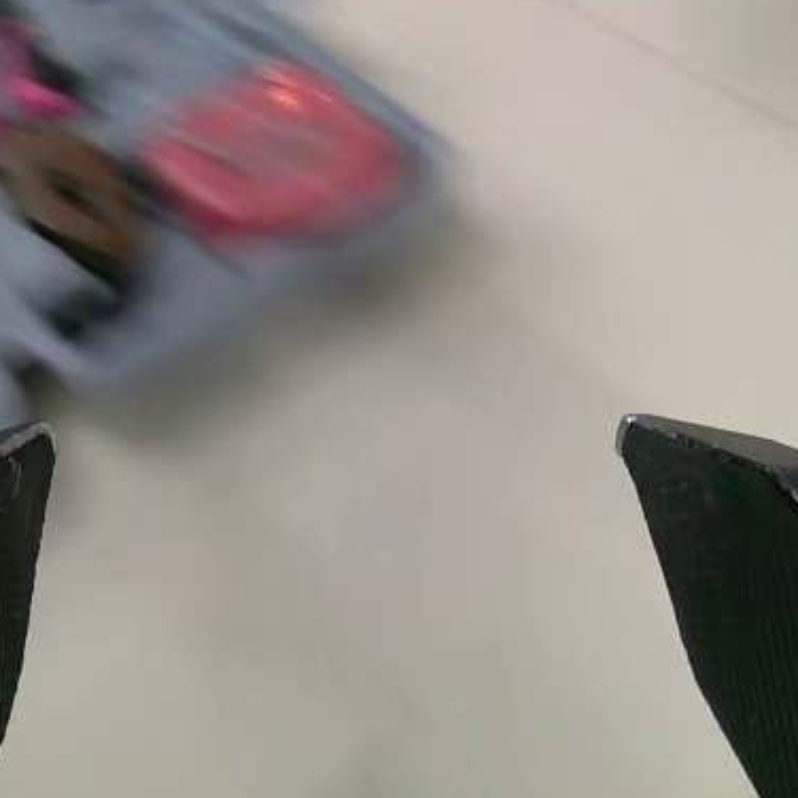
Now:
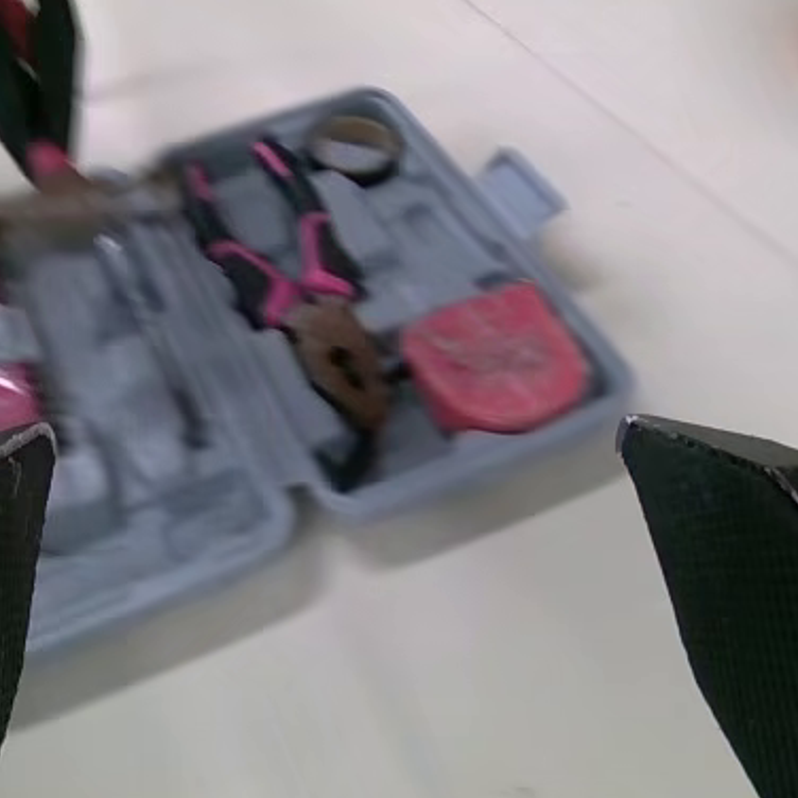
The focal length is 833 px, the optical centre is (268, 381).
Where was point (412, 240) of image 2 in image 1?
[147, 41]
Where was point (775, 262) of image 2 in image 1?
[579, 23]
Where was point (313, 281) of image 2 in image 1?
[17, 102]
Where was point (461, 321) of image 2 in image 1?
[223, 118]
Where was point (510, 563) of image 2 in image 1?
[337, 410]
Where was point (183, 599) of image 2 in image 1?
out of view
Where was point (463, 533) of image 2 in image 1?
[270, 385]
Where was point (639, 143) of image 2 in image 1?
out of view
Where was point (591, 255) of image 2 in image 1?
[372, 40]
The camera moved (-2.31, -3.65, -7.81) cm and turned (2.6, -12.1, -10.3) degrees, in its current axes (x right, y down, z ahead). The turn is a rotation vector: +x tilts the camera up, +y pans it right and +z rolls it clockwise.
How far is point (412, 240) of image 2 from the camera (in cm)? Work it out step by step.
Same point in image 1: (147, 41)
Lens distortion: small
With the camera's turn undone = (147, 41) rotated by (-2.6, 12.1, 10.3) degrees = (382, 84)
Parallax in y = 84 - 240 = -156 px
Pixels from centre = 84 - 381 = -297 px
Depth = (focal length * move down - pixels from centre * move ahead) / parallax = (833 * (-3.65) - (-297) * (-7.81)) / (-156) = (-3040.45 - 2319.57) / (-156) = -5360.02 / (-156) = 34.4 cm
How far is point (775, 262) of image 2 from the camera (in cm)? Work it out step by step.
Same point in image 1: (579, 23)
Lens distortion: small
With the camera's turn undone = (579, 23) rotated by (-2.6, 12.1, 10.3) degrees = (856, 111)
Parallax in y = 111 - 262 = -151 px
Pixels from centre = 111 - 381 = -270 px
Depth = (focal length * move down - pixels from centre * move ahead) / parallax = (833 * (-3.65) - (-270) * (-7.81)) / (-151) = (-3040.45 - 2108.7) / (-151) = -5149.15 / (-151) = 34.1 cm
